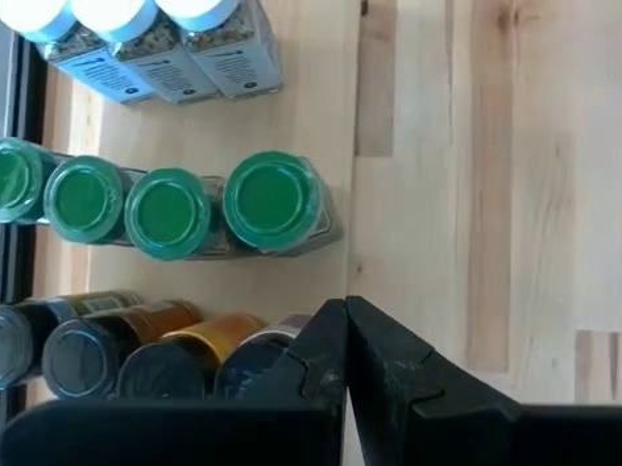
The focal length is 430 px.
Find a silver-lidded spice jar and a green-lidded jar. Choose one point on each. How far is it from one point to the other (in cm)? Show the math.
Silver-lidded spice jar: at (128, 21), depth ~ 21.2 cm
Green-lidded jar: at (280, 211), depth ~ 19.2 cm
Difference in the image plane ~ 12.4 cm
Depth difference = 21.2 - 19.2 = 2.0 cm
Total distance = sqrt(difference in the image plane**2 + depth difference**2) = sqrt(12.4**2 + 2.0**2) = 12.6 cm
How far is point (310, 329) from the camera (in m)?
0.083
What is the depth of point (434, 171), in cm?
32.6
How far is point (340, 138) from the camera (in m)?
0.296
